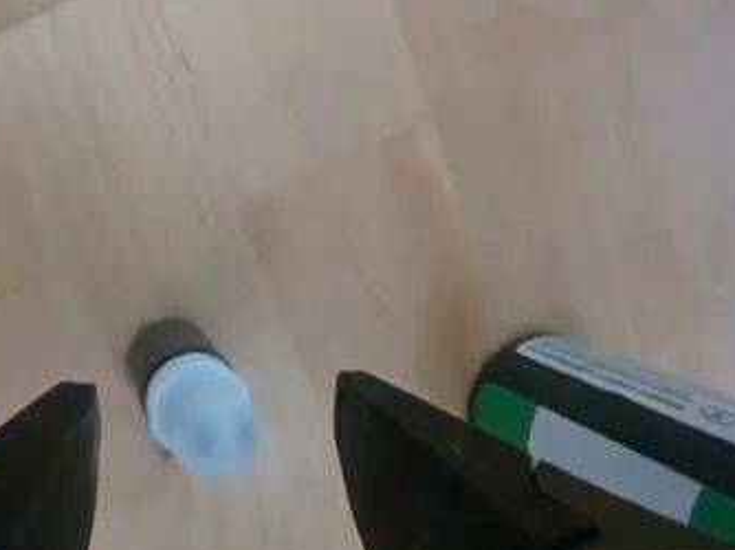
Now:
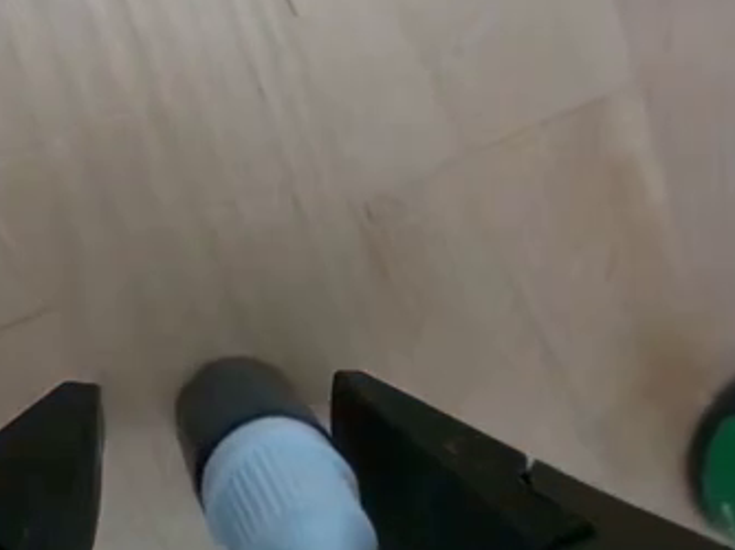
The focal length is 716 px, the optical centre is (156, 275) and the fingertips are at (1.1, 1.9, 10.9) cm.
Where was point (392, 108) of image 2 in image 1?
[263, 136]
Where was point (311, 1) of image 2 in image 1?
[204, 64]
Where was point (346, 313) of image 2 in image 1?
[239, 285]
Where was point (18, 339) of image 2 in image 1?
[2, 309]
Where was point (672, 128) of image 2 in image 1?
[458, 145]
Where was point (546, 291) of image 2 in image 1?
[378, 264]
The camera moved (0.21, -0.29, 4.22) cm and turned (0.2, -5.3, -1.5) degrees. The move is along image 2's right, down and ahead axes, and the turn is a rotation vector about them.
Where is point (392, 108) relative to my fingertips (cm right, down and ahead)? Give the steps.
In image 1: (263, 136)
Lens distortion: small
Without the rotation = (263, 136) rotated by (-0.2, 5.3, 1.5) degrees = (335, 140)
Disparity in x = 335 - 392 = -57 px
Pixels from centre = 335 - 156 = 179 px
Depth = (focal length × move right - pixels from centre × move ahead) / disparity = (716 × 0.21 - 179 × 4.22) / (-57) = (150.36 - 755.38) / (-57) = -605.02 / (-57) = 10.6 cm
Right of the camera = (x - centre x) × depth / focal length = (392 - 156) × 10.6 / 716 = 3.5 cm
Down from the camera = (y - centre y) × depth / focal length = (108 - 275) × 10.6 / 716 = -2.5 cm
Offset = (right, down, depth) - fingertips = (3.5, -2.5, 10.6) - (1.1, 1.9, 10.9) = (2.4, -4.4, -0.3) cm
Is that point where the fingertips would close? no
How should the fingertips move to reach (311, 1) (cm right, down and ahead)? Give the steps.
In image 1: (204, 64)
Lens distortion: small
Without the rotation = (204, 64) rotated by (-0.2, 5.3, 1.5) degrees = (277, 67)
Disparity in y = 67 - 1 = 66 px
Pixels from centre = 67 - 275 = -208 px
Depth = (focal length × move down - pixels from centre × move ahead) / disparity = (716 × (-0.29) - (-208) × 4.22) / 66 = (-207.64 - (-877.76)) / 66 = 670.12 / 66 = 10.2 cm
Right of the camera = (x - centre x) × depth / focal length = (311 - 156) × 10.2 / 716 = 2.2 cm
Down from the camera = (y - centre y) × depth / focal length = (1 - 275) × 10.2 / 716 = -3.9 cm
Offset = (right, down, depth) - fingertips = (2.2, -3.9, 10.2) - (1.1, 1.9, 10.9) = (1.1, -5.8, -0.7) cm
Is that point where the fingertips would close? no
